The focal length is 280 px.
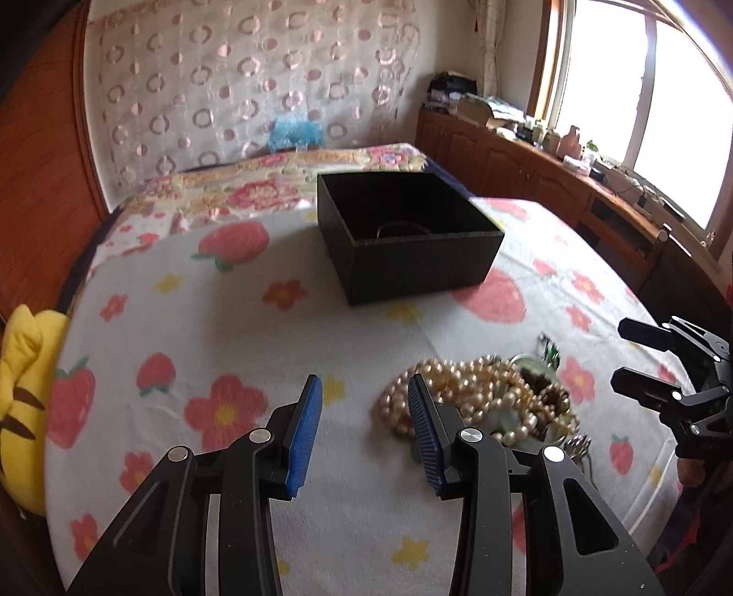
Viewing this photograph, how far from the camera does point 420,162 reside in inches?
47.43

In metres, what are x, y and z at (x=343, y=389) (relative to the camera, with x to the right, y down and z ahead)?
(-0.014, 0.047, 0.165)

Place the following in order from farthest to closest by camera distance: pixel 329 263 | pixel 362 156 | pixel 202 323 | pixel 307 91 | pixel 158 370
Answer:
1. pixel 307 91
2. pixel 362 156
3. pixel 329 263
4. pixel 202 323
5. pixel 158 370

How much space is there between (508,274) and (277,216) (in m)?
0.256

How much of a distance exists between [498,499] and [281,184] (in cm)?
114.8

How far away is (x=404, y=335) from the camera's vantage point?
19.6 cm

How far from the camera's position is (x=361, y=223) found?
28.2 cm

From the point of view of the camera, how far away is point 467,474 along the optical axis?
0.063 meters

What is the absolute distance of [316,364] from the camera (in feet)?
0.575

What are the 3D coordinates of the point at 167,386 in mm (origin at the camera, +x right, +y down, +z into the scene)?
(-132, 50, 149)

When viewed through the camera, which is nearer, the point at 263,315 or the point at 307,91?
the point at 263,315

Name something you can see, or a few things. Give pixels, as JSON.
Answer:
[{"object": "box", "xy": [403, 234]}]

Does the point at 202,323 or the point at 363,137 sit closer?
the point at 202,323

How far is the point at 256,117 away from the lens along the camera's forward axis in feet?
4.820

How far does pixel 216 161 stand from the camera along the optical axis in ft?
5.113

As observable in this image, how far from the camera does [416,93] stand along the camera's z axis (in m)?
1.669

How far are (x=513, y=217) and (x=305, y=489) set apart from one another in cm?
40.6

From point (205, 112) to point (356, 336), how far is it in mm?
1997
